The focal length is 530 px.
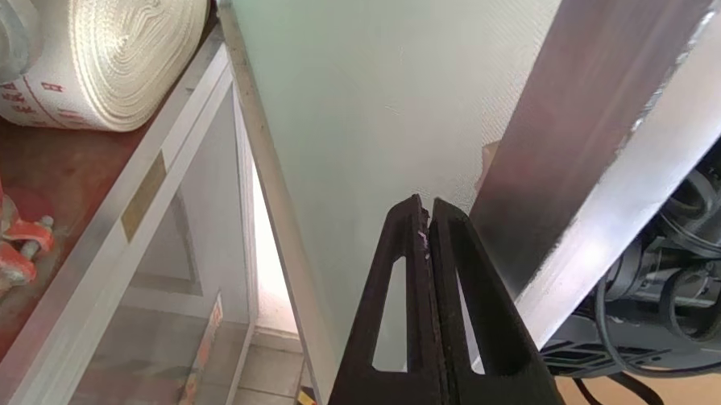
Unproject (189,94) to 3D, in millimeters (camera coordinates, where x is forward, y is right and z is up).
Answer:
(592, -187, 118)

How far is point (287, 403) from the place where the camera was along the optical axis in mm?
1377

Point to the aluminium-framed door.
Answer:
[379,80]

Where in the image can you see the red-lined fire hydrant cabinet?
(48, 176)

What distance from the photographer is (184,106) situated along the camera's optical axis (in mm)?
578

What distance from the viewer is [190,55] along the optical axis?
2.060 feet

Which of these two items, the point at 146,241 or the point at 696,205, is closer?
the point at 696,205

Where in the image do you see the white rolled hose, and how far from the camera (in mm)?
(113, 22), 470 mm

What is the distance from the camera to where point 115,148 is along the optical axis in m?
0.506

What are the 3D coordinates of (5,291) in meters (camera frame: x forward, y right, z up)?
(0.384, -0.258, -0.065)

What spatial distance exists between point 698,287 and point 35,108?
1.703 ft

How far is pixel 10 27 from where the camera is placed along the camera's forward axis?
0.380 meters

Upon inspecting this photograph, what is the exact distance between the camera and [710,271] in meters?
0.282

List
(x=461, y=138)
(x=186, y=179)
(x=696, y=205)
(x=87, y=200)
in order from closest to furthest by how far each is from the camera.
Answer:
(x=461, y=138) < (x=696, y=205) < (x=87, y=200) < (x=186, y=179)

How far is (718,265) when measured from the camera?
27.9 cm

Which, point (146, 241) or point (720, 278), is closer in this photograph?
point (720, 278)

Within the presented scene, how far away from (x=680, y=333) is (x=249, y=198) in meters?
0.750

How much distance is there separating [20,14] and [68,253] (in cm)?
17.7

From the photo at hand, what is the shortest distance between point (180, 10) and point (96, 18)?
0.524 ft

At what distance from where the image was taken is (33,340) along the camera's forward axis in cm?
36.4
